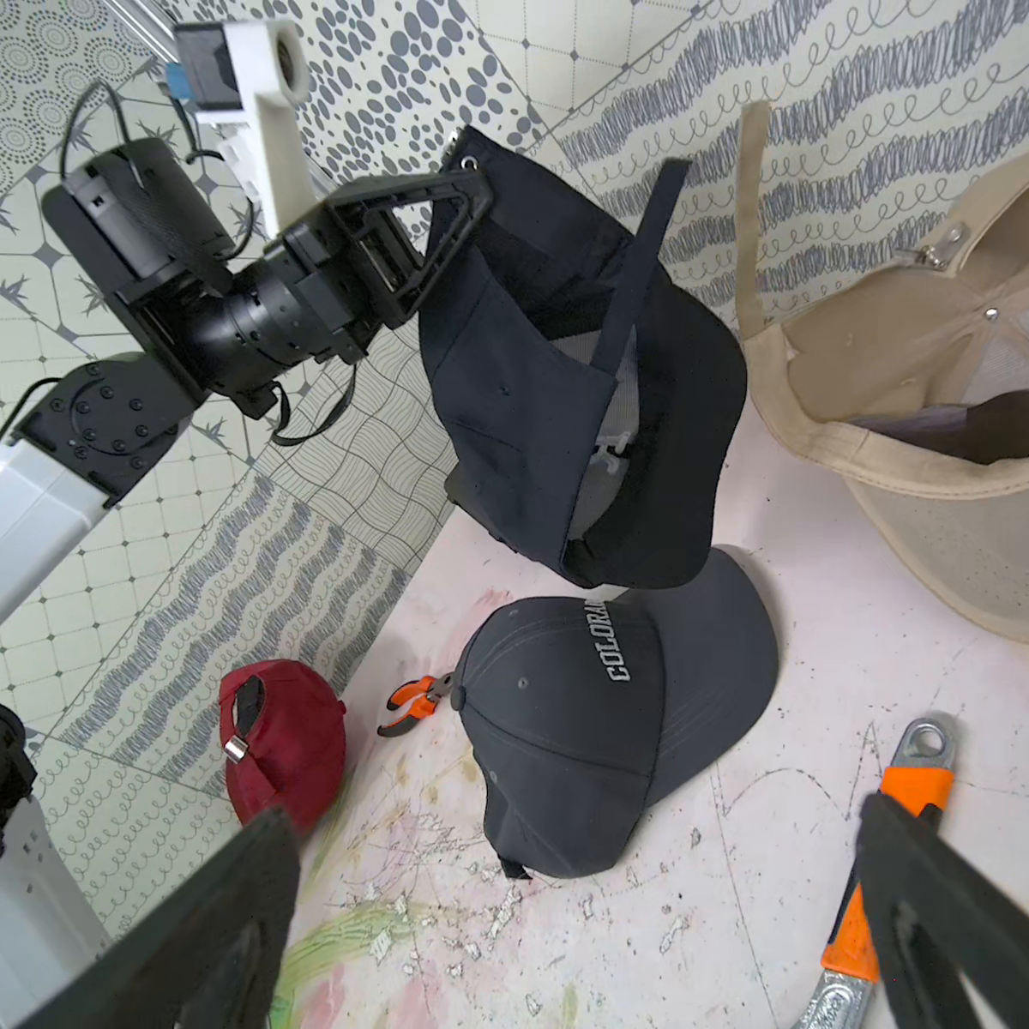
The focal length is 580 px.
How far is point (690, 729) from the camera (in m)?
0.38
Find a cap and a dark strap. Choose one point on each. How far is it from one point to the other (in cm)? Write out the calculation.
Cap: at (602, 695), depth ≈ 37.3 cm
Dark strap: at (624, 309), depth ≈ 27.3 cm
Gap in the image plane ≈ 20.1 cm
Depth gap = 37.3 − 27.3 = 10.0 cm
Total distance = √(gap in the image plane² + depth gap²) = √(20.1² + 10.0²) = 22.5 cm
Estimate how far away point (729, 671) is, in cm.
38.7
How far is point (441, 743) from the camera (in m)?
0.58
